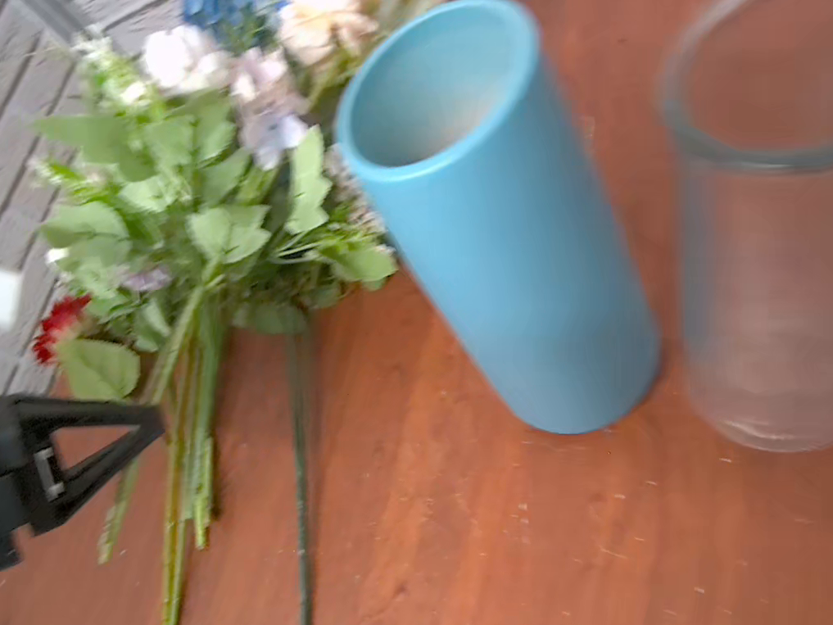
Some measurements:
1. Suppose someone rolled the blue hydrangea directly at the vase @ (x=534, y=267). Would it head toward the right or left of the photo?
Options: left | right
right
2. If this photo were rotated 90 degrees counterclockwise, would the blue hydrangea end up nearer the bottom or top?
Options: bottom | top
bottom
